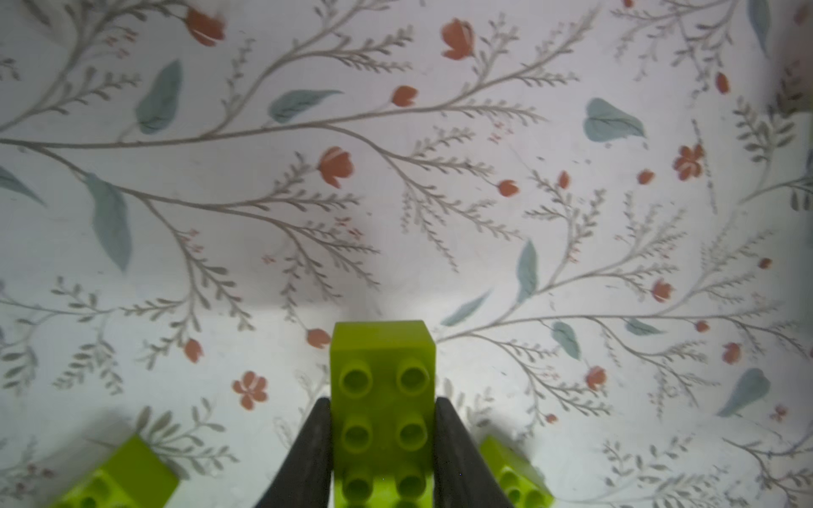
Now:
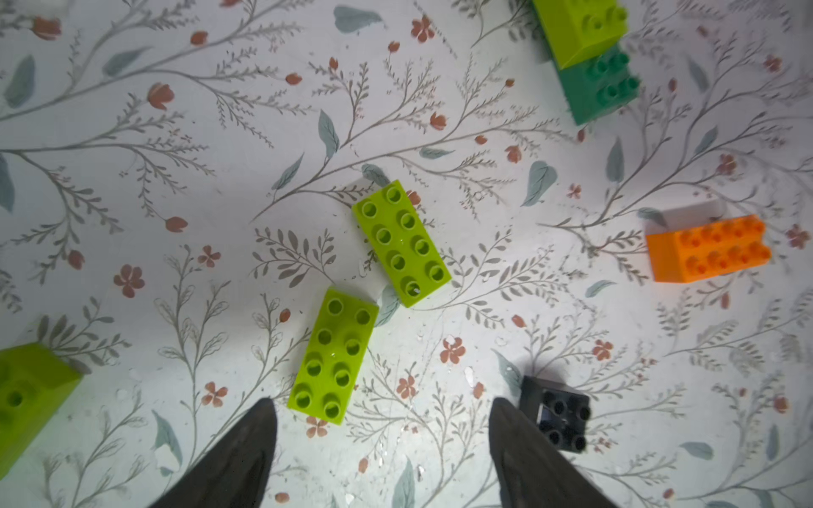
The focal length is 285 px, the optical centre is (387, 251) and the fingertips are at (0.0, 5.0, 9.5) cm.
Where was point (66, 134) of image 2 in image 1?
[206, 188]
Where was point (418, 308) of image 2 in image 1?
[559, 498]
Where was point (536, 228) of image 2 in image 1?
[720, 444]
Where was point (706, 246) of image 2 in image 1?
out of view
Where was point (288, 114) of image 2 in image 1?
[487, 233]
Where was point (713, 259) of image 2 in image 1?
out of view
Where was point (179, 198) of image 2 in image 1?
[329, 307]
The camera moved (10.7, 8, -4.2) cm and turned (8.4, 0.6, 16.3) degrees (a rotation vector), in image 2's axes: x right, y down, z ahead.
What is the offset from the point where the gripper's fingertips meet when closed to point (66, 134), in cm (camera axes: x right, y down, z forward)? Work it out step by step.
Same point in image 1: (206, 188)
Lens distortion: small
With the camera's turn undone = (206, 188) rotated by (-8.4, -0.6, -16.3) degrees = (199, 283)
Shift in y = 283 - 134 = 149 px
Pixels from centre = 283 - 251 = 32 px
Depth = (focal length * move down - pixels from centre * move ahead) / shift = (285 * 8 - 32 * (-4.2)) / 149 = (2280 - (-134.4)) / 149 = 2414.4 / 149 = 16.2 cm
Right of the camera: about -18.3 cm
Down from the camera: about -6.3 cm
From the fingertips = (right, down, depth) - fingertips = (-18.3, -6.3, 16.2) - (0.0, 5.0, 9.5) = (-18.3, -11.3, 6.7) cm
Between the fingers? no
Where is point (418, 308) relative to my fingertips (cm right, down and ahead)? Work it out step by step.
Same point in image 1: (559, 498)
Lens distortion: small
With the camera's turn undone = (559, 498) rotated by (-8.4, -0.6, -16.3) degrees = (655, 509)
Shift in x = 655 - 418 = 237 px
Pixels from centre = 655 - 387 = 268 px
Depth = (focal length * move right - pixels from centre * move ahead) / shift = (285 * 10.7 - 268 * (-4.2)) / 237 = (3049.5 - (-1125.6)) / 237 = 4175.1 / 237 = 17.6 cm
Right of the camera: about 2.0 cm
Down from the camera: about 3.3 cm
From the fingertips = (right, down, depth) - fingertips = (2.0, 3.3, 17.6) - (0.0, 5.0, 9.5) = (2.0, -1.7, 8.1) cm
Between the fingers? no
